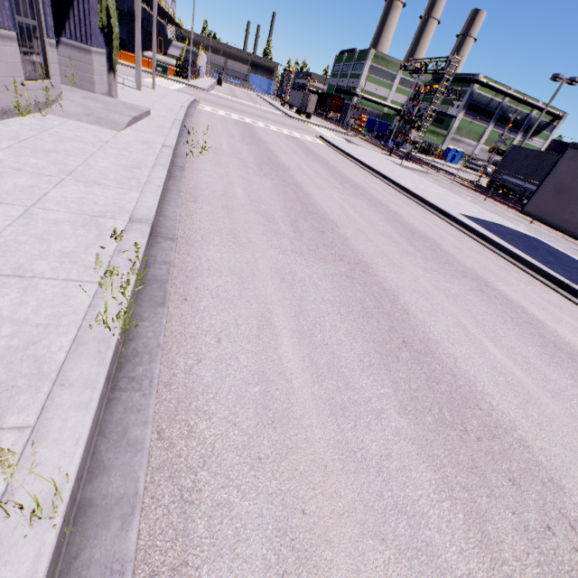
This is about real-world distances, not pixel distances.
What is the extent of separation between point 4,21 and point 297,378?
10.1 metres

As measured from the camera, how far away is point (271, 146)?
52.3ft

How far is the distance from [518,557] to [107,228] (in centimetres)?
586

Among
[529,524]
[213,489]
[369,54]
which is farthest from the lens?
[369,54]

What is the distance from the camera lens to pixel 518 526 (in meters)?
2.61

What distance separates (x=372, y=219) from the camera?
9617 millimetres

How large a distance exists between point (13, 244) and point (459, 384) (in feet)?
19.5

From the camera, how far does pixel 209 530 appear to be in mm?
2000

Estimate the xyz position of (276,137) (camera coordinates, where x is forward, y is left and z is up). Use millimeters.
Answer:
(19625, 828, 10272)

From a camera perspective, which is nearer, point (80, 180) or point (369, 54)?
point (80, 180)

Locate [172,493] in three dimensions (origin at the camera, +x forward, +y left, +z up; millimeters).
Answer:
(2111, 854, -1494)

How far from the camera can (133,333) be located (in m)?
3.09

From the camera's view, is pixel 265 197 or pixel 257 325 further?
pixel 265 197

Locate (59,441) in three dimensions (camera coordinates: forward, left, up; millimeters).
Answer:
(1936, 1539, -1019)

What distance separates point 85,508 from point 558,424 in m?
5.32

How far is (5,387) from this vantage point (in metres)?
2.13

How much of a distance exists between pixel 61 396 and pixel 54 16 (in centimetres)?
1470

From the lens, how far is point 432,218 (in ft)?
40.3

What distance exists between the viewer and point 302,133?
2748 centimetres

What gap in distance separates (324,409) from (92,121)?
1062 cm

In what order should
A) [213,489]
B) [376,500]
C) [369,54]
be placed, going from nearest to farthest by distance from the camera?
1. [213,489]
2. [376,500]
3. [369,54]

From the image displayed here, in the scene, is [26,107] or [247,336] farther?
[26,107]

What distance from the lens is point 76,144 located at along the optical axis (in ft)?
22.5
